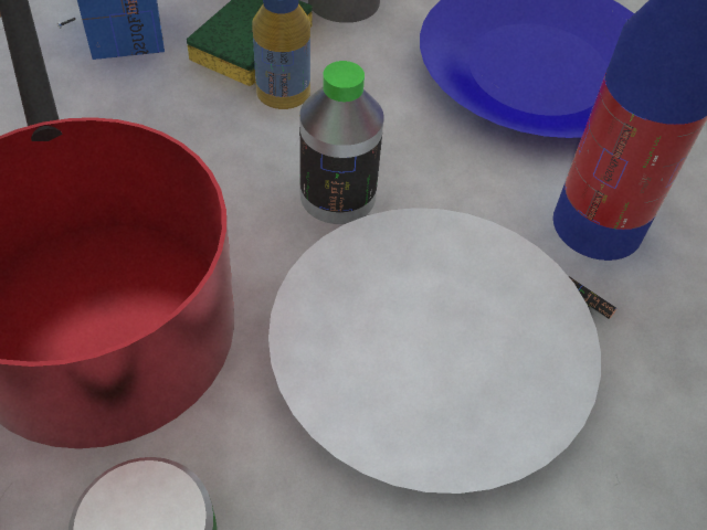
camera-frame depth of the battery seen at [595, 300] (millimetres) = 624
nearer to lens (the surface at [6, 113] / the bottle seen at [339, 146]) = bottle seen at [339, 146]
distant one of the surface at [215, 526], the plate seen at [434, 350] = plate seen at [434, 350]
